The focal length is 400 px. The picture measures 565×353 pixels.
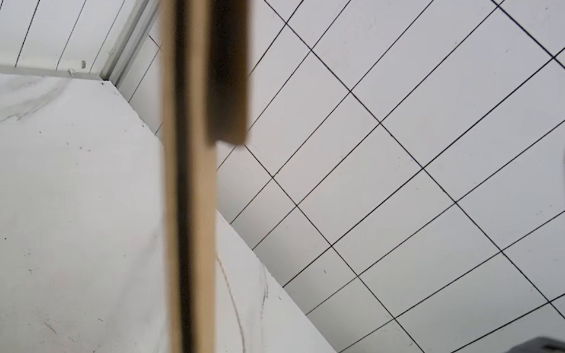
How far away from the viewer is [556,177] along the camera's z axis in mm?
571

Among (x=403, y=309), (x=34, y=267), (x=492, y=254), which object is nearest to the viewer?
(x=34, y=267)

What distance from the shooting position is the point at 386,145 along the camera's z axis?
622mm

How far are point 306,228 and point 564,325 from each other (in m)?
0.342

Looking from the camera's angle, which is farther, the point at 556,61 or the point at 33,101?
the point at 556,61

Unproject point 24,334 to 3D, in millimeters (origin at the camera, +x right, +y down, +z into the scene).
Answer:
(-214, 122, 281)

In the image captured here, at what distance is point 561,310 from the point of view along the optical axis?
0.586m

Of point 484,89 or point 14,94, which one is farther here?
point 484,89

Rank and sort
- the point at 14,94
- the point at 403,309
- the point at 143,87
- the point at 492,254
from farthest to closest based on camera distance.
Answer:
the point at 143,87
the point at 403,309
the point at 492,254
the point at 14,94

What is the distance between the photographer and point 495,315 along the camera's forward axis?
0.609 m

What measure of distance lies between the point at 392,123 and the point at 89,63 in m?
0.491

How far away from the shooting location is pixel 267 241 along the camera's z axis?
0.694 meters

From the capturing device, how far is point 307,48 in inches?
25.03

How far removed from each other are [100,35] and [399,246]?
1.849 feet

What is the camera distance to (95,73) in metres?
0.694

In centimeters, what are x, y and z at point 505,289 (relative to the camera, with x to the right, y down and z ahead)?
(28.7, 14.7, 60.1)

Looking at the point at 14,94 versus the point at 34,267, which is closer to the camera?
the point at 34,267

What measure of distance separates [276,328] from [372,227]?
0.203 m

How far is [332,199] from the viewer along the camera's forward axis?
25.74 inches

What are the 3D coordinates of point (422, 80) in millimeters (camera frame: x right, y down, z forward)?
(169, -109, 599)

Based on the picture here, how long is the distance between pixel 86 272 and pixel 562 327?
59.7cm

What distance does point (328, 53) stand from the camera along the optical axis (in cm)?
62.9

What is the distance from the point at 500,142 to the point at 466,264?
15.4 cm
